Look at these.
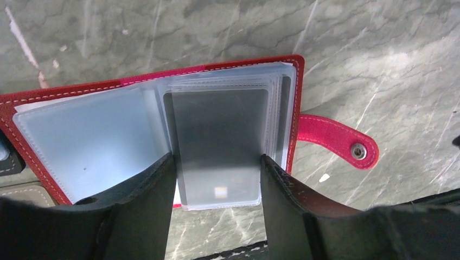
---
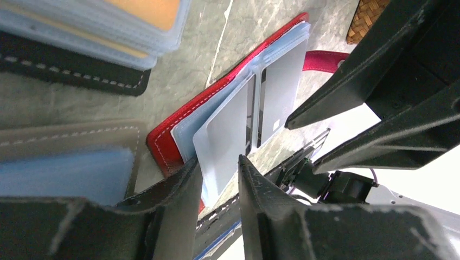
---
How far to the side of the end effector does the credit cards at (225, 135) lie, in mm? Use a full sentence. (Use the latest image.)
The lateral shift required before the jaws line up with the credit cards at (225, 135) is 3 mm right.
